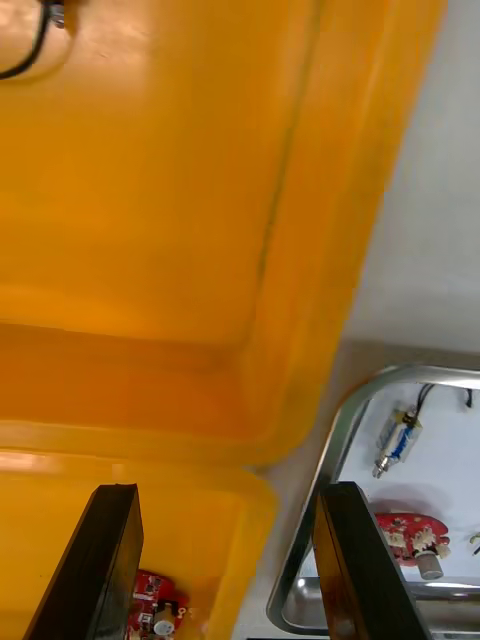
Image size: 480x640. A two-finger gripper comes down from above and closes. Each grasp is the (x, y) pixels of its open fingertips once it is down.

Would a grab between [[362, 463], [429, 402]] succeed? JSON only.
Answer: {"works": false, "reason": "slips"}

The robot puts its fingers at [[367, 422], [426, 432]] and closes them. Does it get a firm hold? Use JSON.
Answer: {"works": true}

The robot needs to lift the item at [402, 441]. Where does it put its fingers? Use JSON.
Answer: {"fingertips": [[365, 433], [418, 440]]}

